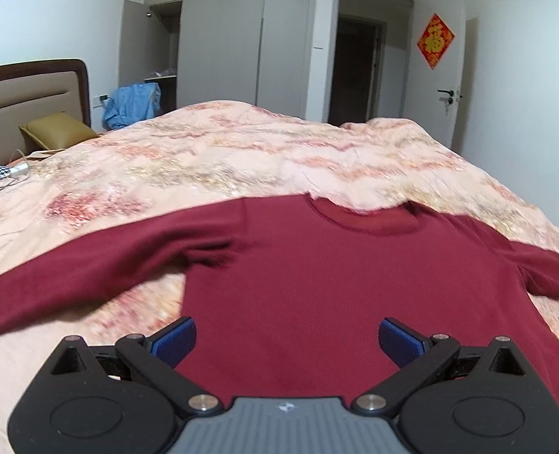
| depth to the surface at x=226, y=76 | 248.9 cm. |
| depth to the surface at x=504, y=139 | 161.9 cm. |
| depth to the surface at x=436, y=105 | 202.5 cm. |
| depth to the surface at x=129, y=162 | 62.2 cm. |
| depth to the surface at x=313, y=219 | 39.1 cm. |
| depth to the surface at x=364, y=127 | 140.7 cm. |
